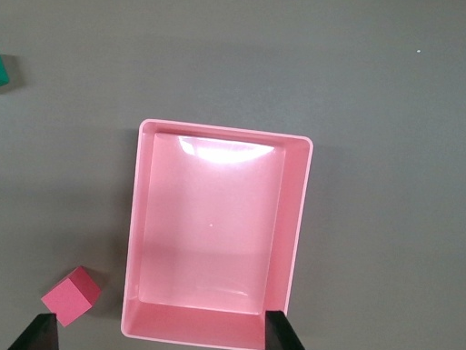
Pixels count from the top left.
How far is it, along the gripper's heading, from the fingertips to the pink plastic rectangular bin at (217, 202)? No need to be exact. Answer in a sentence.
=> In the gripper's forward direction, the gap from the tips to the pink plastic rectangular bin at (217, 202) measures 0.43 m.
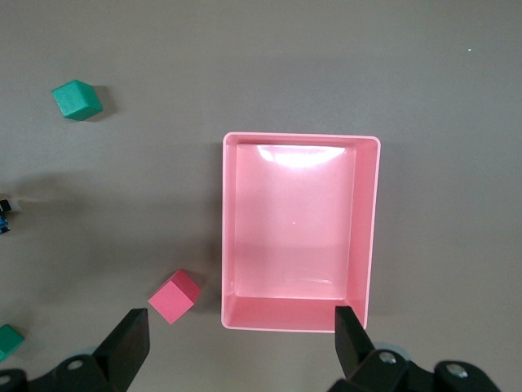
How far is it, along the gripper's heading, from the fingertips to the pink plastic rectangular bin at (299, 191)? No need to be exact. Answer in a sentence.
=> In the gripper's forward direction, the gap from the tips to the pink plastic rectangular bin at (299, 191) measures 0.43 m.
